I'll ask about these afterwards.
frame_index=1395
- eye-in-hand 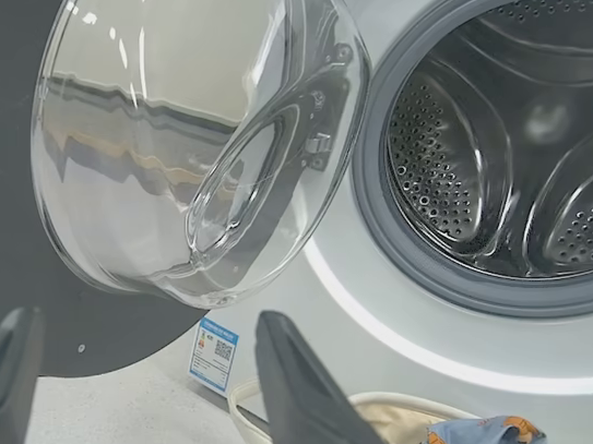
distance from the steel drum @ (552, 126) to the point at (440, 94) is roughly 158 mm
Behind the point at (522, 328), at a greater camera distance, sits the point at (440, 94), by 274 mm.
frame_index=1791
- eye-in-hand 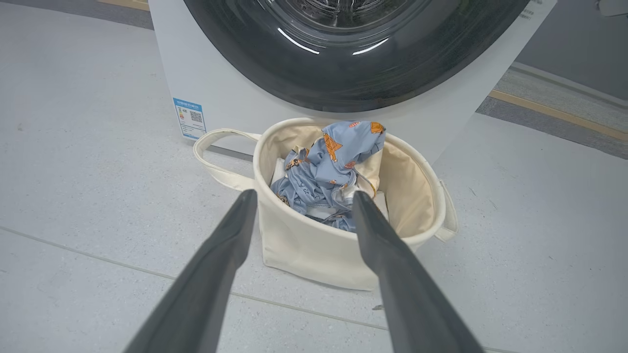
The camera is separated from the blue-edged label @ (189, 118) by 584 mm.
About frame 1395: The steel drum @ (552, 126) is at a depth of 861 mm.
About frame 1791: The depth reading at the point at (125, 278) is 425 mm.
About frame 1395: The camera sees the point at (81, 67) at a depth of 304 mm.
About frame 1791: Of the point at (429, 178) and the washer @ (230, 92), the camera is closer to the point at (429, 178).
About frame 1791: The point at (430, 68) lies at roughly 351 mm from the camera.
